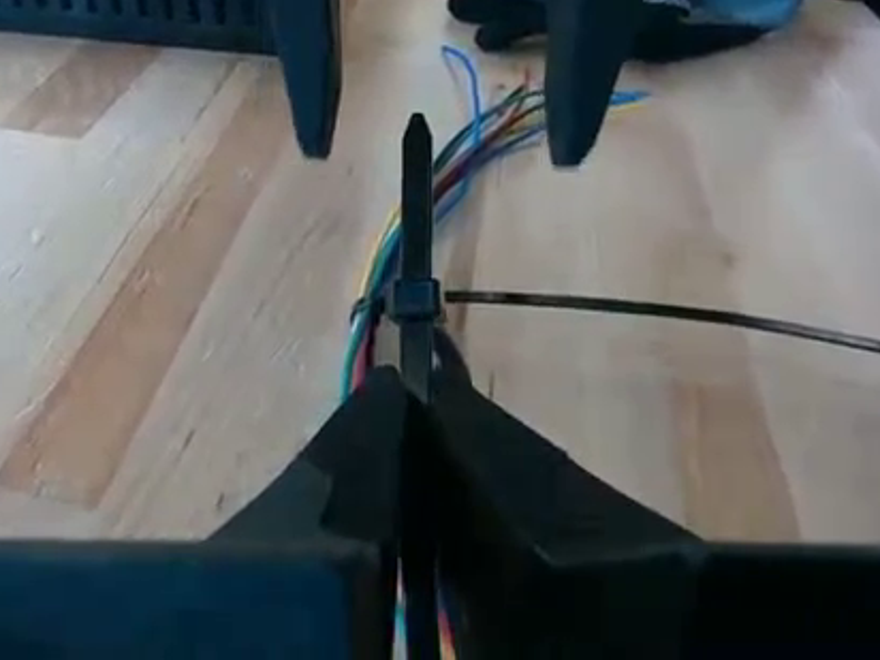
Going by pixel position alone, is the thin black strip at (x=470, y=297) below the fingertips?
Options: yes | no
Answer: no
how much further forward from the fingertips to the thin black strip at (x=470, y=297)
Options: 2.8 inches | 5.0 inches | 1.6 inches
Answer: 5.0 inches
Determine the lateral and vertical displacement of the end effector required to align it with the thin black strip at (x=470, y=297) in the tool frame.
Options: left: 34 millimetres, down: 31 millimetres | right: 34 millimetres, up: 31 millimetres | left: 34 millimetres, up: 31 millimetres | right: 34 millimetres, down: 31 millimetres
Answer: right: 34 millimetres, down: 31 millimetres
